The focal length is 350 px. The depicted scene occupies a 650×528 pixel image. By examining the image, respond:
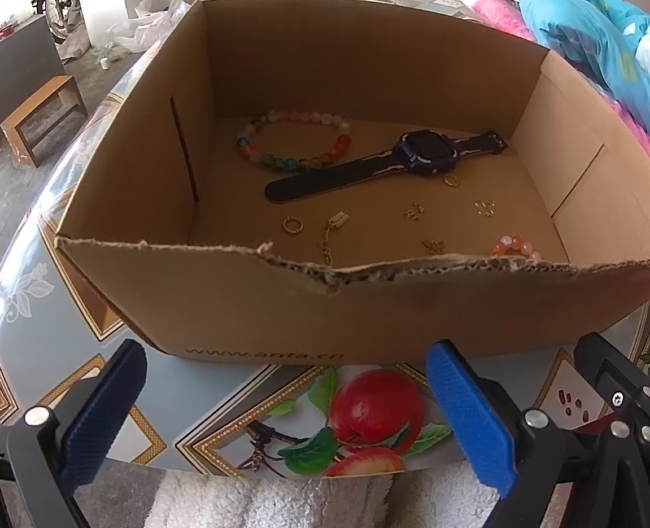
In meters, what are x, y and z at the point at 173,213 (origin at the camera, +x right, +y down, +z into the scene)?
(-0.083, -0.028, 0.177)

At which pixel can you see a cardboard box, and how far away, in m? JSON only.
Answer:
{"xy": [395, 310], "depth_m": 0.111}

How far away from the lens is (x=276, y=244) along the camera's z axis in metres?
0.216

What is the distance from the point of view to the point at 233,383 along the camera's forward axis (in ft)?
0.558

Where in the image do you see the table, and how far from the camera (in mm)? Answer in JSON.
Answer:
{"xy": [16, 299], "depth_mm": 167}

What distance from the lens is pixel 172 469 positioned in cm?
14.2

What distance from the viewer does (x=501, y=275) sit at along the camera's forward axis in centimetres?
9.1

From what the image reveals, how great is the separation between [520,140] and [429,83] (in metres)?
0.115

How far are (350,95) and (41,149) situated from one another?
121.1cm

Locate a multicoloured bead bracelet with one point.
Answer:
(291, 144)

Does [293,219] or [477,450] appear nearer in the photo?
[477,450]

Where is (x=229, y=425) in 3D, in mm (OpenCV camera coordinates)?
(-46, 83, 158)

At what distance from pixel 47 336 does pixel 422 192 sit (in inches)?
11.03

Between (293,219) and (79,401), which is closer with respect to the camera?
(79,401)

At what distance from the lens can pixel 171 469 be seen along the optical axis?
0.142 m

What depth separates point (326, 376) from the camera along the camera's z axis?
17.8 cm

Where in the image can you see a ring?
(292,224)

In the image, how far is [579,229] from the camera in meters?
0.223

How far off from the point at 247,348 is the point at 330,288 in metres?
0.077

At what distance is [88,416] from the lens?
0.205ft

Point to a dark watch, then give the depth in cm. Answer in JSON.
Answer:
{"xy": [429, 148], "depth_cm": 26.0}

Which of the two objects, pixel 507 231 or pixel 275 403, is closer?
pixel 275 403
